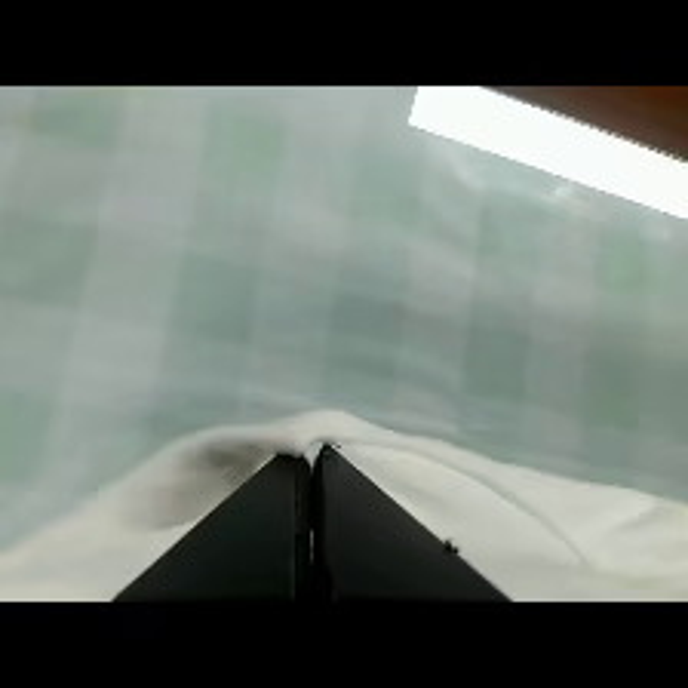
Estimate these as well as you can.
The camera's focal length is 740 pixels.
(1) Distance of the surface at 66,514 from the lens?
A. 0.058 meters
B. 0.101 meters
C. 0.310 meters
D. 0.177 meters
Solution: C.
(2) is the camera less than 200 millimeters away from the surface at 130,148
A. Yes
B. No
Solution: B.
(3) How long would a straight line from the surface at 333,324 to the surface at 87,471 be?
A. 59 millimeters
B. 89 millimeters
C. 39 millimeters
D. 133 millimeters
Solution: D.
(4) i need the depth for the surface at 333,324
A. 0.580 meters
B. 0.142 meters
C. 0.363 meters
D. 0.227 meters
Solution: C.
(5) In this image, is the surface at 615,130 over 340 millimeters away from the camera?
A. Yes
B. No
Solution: A.
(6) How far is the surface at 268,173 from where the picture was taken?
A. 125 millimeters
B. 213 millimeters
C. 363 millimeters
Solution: C.
